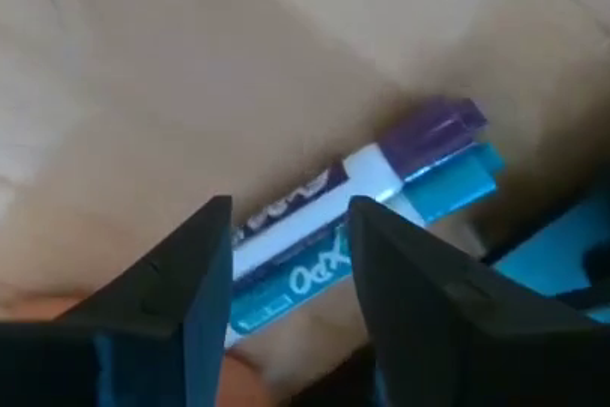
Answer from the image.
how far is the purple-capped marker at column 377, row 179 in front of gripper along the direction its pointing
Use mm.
The purple-capped marker at column 377, row 179 is 37 millimetres ahead.

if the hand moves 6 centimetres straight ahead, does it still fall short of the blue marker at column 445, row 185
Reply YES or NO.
NO

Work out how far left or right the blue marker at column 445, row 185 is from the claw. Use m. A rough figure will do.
Approximately 0.05 metres to the right.

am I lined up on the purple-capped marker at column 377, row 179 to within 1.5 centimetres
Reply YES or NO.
NO

